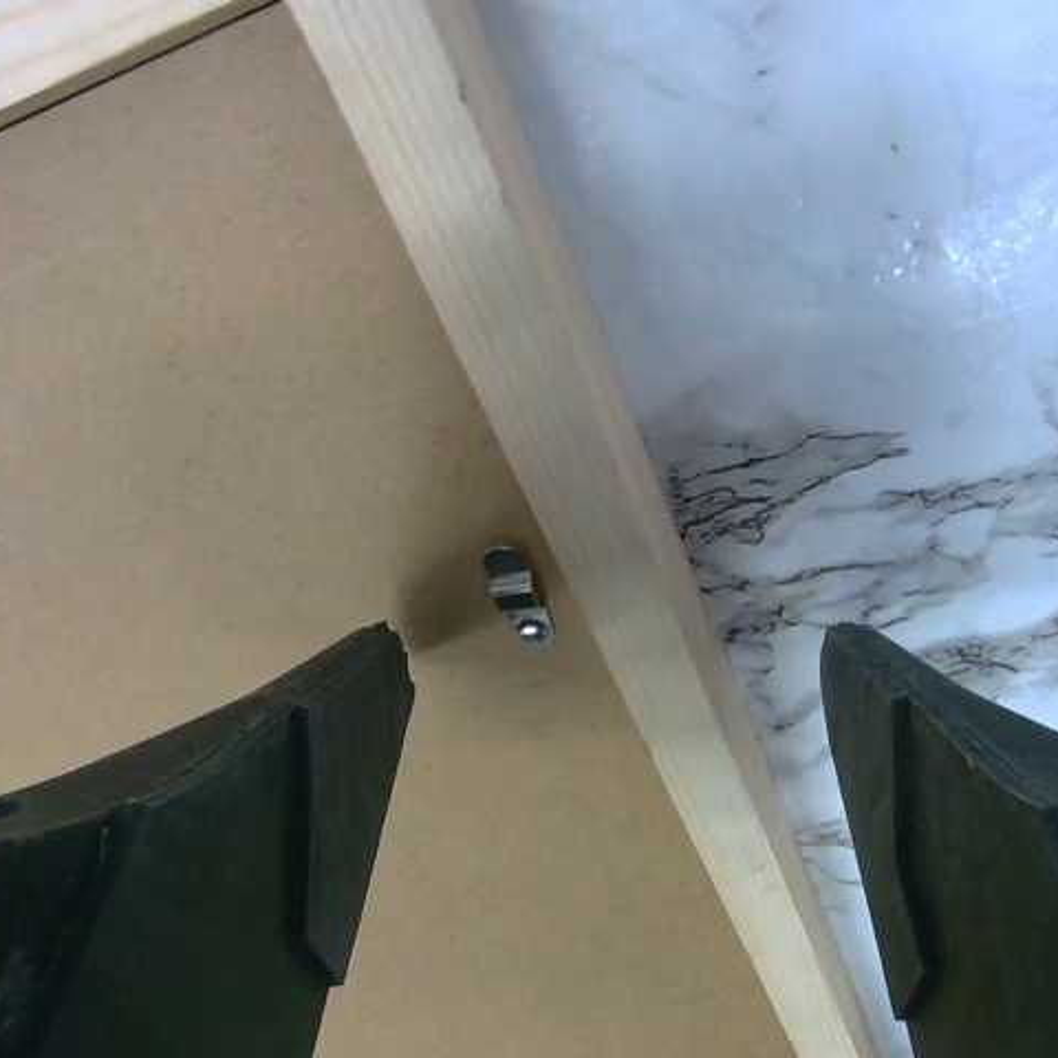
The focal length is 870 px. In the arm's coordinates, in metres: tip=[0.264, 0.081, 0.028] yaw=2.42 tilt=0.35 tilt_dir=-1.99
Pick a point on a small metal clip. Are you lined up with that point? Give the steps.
Small metal clip: pixel (514, 589)
Going straight down, the gripper lands at: (614, 647)
Gap right in the image ≈ -0.017 m
Gap up in the image ≈ 0.009 m
Image right, in the arm's axes = (cos(yaw), sin(yaw)) = (cos(2.42), sin(2.42)) = (-0.751, 0.661)
Image up, in the arm's axes = (-sin(yaw), cos(yaw)) = (-0.661, -0.751)
Move = gap right × image right + gap up × image up = -0.017 × (-0.751, 0.661) + 0.009 × (-0.661, -0.751) = (0.007, -0.018) m
Goal = tip + move = (0.264, 0.081) + (0.007, -0.018) = (0.271, 0.063) m
Length of the move = √(0.007² + (-0.018)²) = 0.019 m
Lined up (within 0.02 m)? 0.019 < 0.02, so yes
